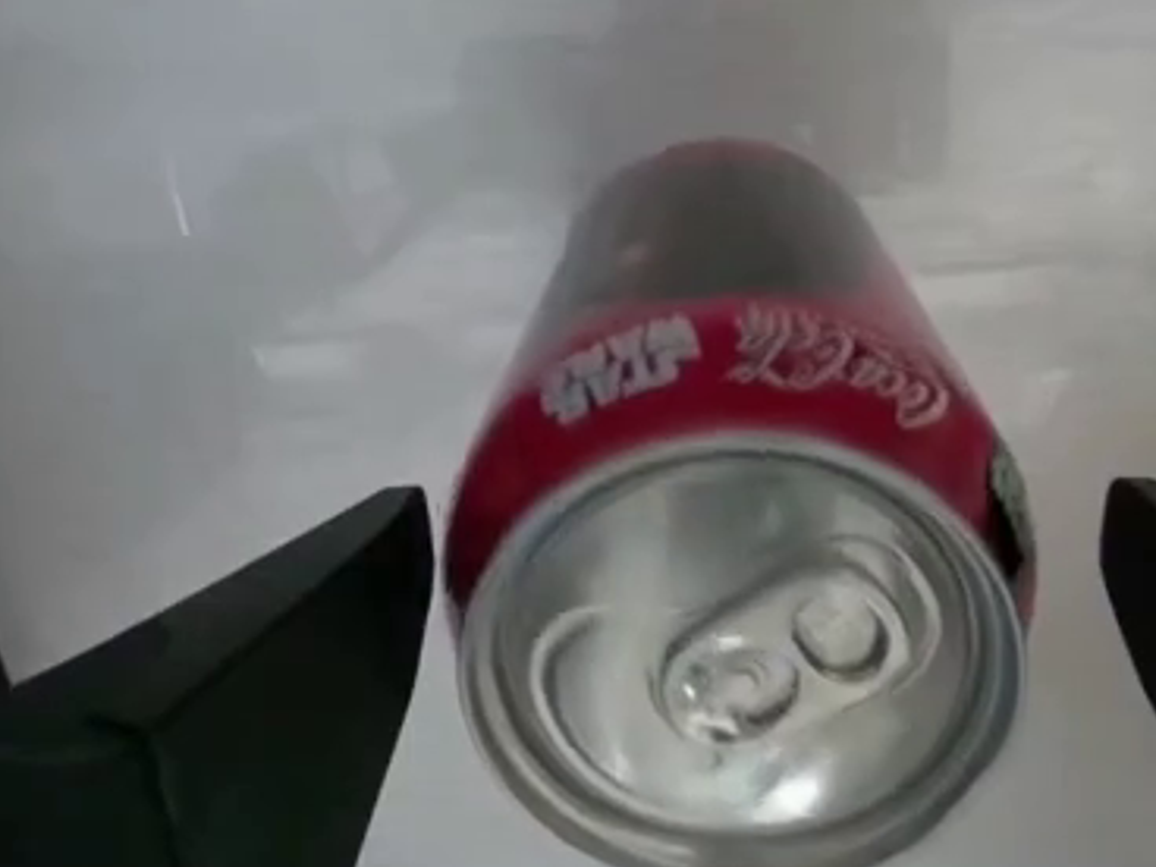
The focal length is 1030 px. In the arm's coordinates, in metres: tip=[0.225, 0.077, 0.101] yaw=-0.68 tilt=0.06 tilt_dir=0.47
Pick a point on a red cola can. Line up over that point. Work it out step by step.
Red cola can: at (739, 567)
Spot straight below the gripper: (765, 549)
Gap right in the picture: about -0.003 m
Gap up in the picture: about 0.004 m
Picture right, in the arm's axes = (cos(yaw), sin(yaw)) = (cos(-0.68), sin(-0.68)) = (0.778, -0.629)
Picture up, in the arm's axes = (-sin(yaw), cos(yaw)) = (0.629, 0.778)
Move = gap right * picture right + gap up * picture up = -0.003 * (0.778, -0.629) + 0.004 * (0.629, 0.778) = (0.000, 0.005) m
Target = tip + move = (0.225, 0.077) + (0.000, 0.005) = (0.225, 0.082) m
Length of the move = sqrt(0.000^2 + 0.005^2) = 0.005 m
Already lined up (within 0.02 m)? 0.005 < 0.02, so yes
